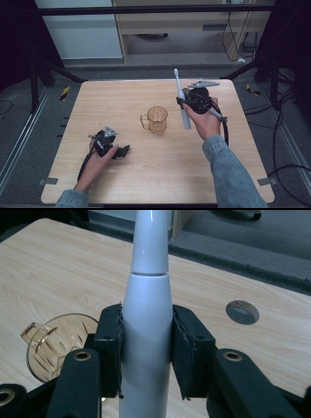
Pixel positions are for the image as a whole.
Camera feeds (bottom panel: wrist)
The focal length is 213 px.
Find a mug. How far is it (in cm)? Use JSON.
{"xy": [55, 346], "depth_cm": 24.6}
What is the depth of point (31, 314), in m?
0.36
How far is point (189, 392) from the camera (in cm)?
7.8
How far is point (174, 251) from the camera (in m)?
1.49
